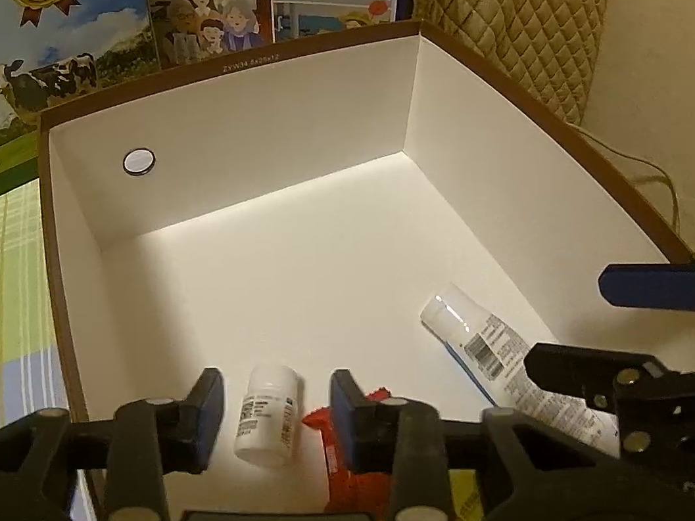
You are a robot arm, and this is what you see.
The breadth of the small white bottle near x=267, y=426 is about 2.8 centimeters.
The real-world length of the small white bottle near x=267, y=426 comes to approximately 5.1 centimeters.
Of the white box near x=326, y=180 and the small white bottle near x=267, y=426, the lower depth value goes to the small white bottle.
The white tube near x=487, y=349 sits 24.6 centimeters from the camera.
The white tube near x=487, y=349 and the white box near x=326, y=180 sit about 17.1 centimeters from each other.
